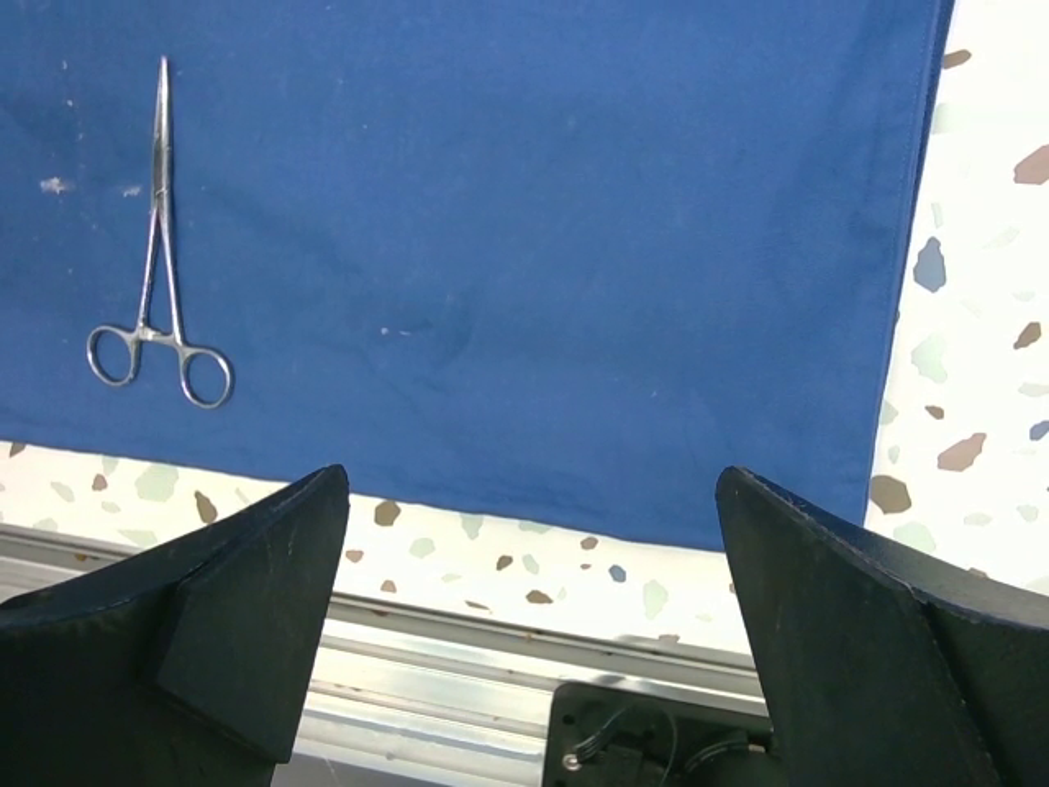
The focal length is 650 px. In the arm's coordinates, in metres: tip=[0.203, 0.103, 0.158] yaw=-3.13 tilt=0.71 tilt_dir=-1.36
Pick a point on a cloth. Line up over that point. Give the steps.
Cloth: pixel (541, 261)
Going straight down, the gripper lands at: (588, 385)
Offset right in the image ≈ -0.020 m
Offset up in the image ≈ 0.054 m
Image right, in the arm's axes = (cos(yaw), sin(yaw)) = (cos(-3.13), sin(-3.13)) = (-1.000, -0.012)
Image up, in the arm's axes = (-sin(yaw), cos(yaw)) = (0.012, -1.000)
Move = offset right × image right + offset up × image up = -0.020 × (-1.000, -0.012) + 0.054 × (0.012, -1.000) = (0.021, -0.054) m
Goal = tip + move = (0.203, 0.103) + (0.021, -0.054) = (0.224, 0.049) m
Length of the move = √(0.021² + (-0.054)²) = 0.058 m
Lined up before the move (within 0.02 m)? 0.058 ≥ 0.02, so no
